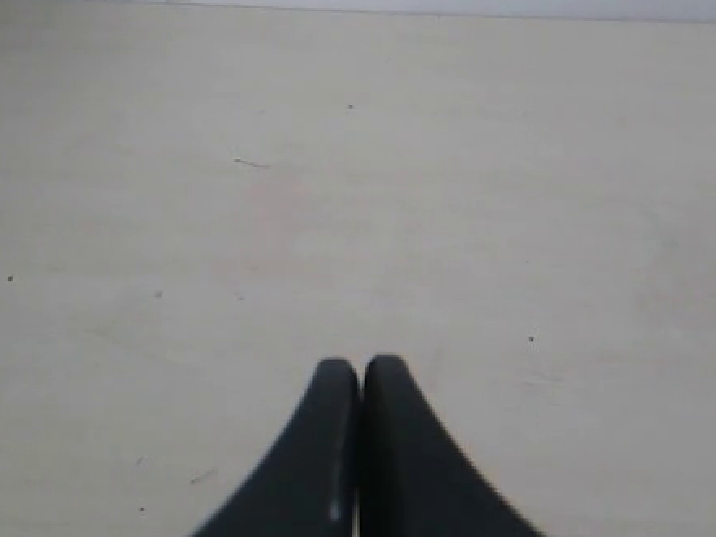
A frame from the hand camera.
Is it more than 7 inches from the camera to the spot at pixel (315, 262)?
Answer:
yep
Is it more than 40 inches from the camera to the spot at pixel (125, 20)?
Answer:
nope
Is it more than 7 inches from the camera to the spot at pixel (129, 197)?
Answer:
yep
Is it more than 7 inches from the camera to the spot at pixel (237, 468)?
Answer:
yep
Is it more than 6 inches from the camera to the spot at pixel (146, 362)?
Answer:
yep
Is it more than 2 inches from the camera to the spot at pixel (499, 529)?
Answer:
yep
